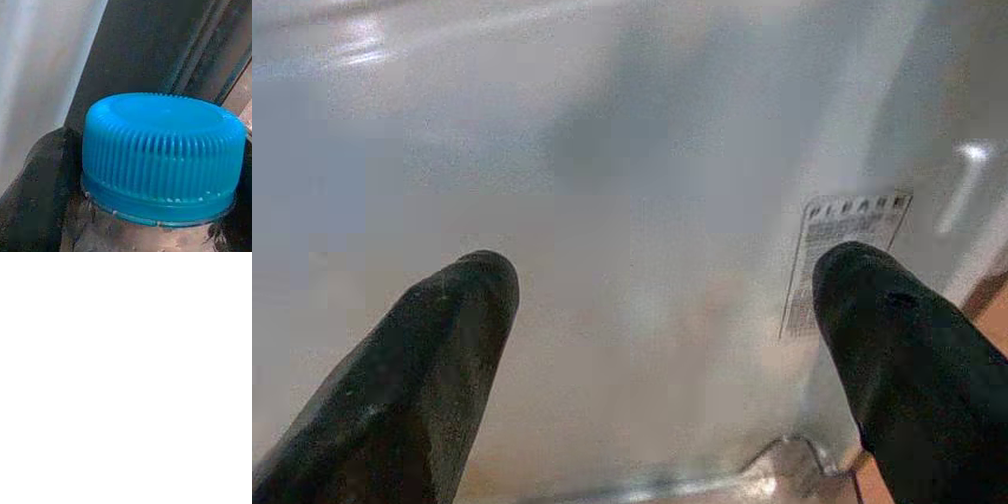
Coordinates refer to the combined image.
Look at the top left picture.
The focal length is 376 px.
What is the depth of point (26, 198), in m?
0.07
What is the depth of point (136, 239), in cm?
7.1
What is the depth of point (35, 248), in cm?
6.1
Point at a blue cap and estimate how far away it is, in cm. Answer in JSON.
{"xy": [161, 147], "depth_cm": 6.4}
